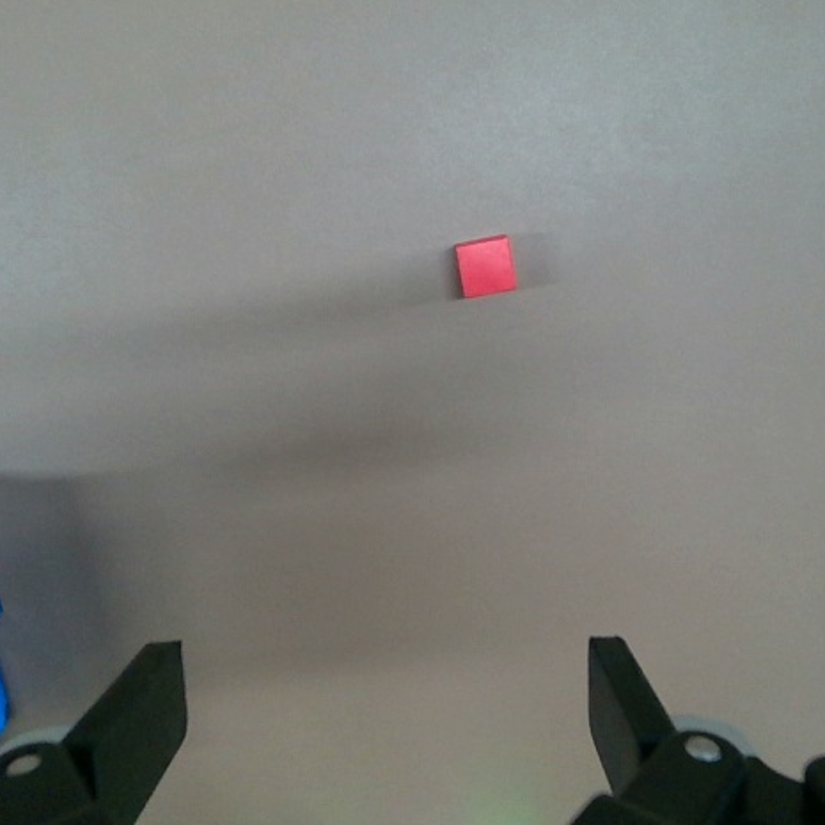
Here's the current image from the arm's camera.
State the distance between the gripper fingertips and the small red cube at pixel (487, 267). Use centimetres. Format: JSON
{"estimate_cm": 32.9}
